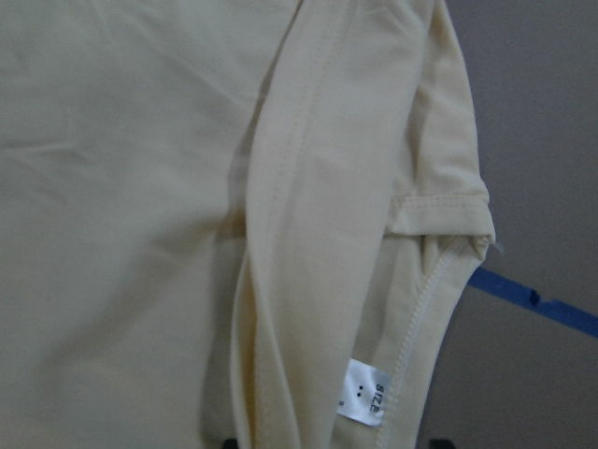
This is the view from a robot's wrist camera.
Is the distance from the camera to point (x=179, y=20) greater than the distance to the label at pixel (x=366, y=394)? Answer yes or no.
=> Yes
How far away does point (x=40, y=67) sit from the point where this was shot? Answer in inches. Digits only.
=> 6.8
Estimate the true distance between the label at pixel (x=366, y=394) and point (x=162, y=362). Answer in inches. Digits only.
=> 3.0
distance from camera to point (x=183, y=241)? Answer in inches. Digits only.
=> 6.5
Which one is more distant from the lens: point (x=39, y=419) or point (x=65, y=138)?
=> point (x=65, y=138)
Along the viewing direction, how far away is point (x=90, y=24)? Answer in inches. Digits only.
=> 7.2
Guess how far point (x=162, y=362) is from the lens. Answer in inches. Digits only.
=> 6.0
